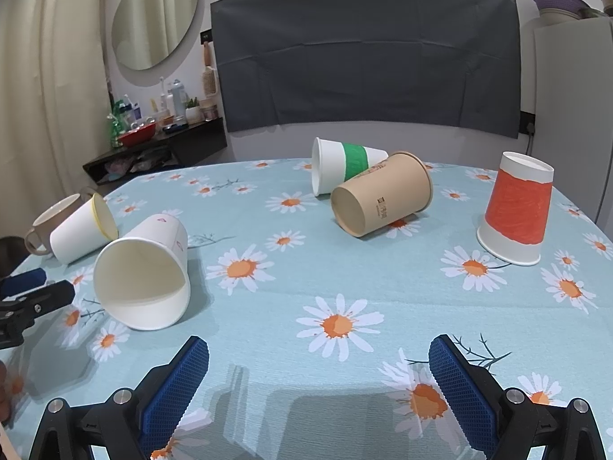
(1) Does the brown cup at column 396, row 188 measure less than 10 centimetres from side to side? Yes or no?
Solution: yes
